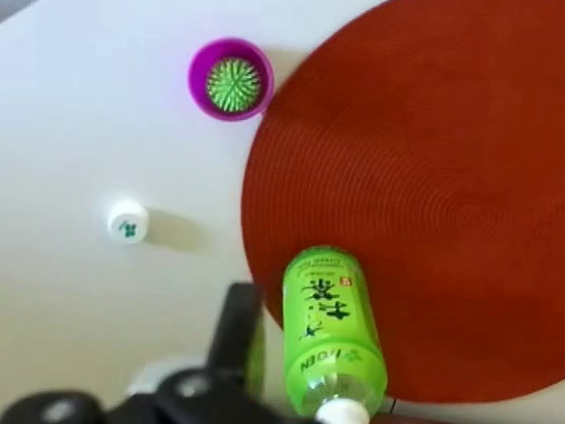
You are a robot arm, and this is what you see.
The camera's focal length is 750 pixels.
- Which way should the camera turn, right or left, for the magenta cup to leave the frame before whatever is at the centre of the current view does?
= right
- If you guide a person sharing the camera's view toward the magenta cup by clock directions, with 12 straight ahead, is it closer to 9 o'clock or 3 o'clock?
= 9 o'clock
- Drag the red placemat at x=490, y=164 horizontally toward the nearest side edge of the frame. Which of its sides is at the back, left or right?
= left
